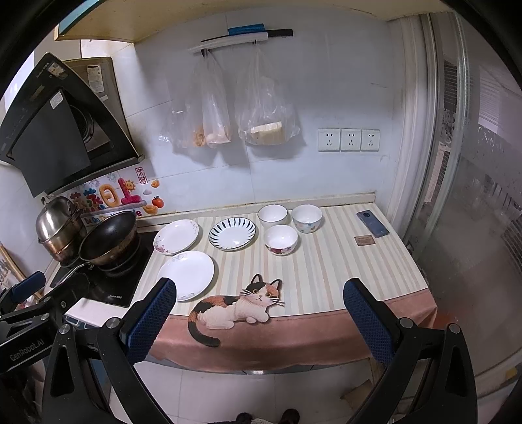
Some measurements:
Would a person carrying the blue-striped plate at (232, 233) over to the phone at (373, 223) have to move it toward the right or the left side of the photo?
(A) left
(B) right
B

Does the red-flowered bowl at (281, 239) come in narrower than 90 millimetres?
(A) Yes
(B) No
B

Horizontally in the photo, is the path from the large white plate at (186, 275) to the patterned bowl at (306, 217) to the right or to the left?
(A) left
(B) right
B

Is the patterned bowl at (306, 217) to the left or right of the floral-rimmed plate at (176, 236) in the image?
(A) left
(B) right
B

Judging by the photo, is the small brown card at (363, 240) more to the left or more to the right than the large white plate at (186, 275)?
(A) right
(B) left
A

Which side of the image would the small brown card at (363, 240) move toward on its way to the red-flowered bowl at (281, 239), the left or the right?
(A) left
(B) right
A

Please say whether the plain white bowl at (272, 215) appears left or right of the large white plate at (186, 275) in the photo.
(A) left
(B) right
B

